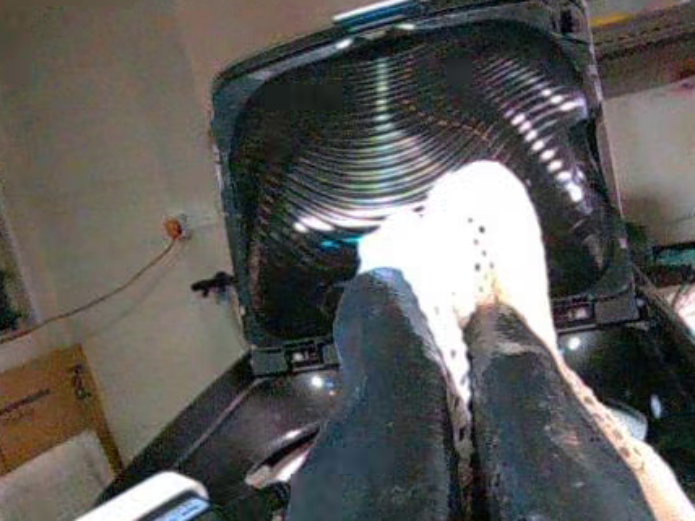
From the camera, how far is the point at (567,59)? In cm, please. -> 73.5 centimetres
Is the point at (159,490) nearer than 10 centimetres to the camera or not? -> no
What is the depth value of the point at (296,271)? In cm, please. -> 85.2 centimetres
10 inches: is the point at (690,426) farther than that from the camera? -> yes
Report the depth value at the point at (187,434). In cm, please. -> 80.8 centimetres
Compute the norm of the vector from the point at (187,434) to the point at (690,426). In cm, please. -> 56.2 centimetres
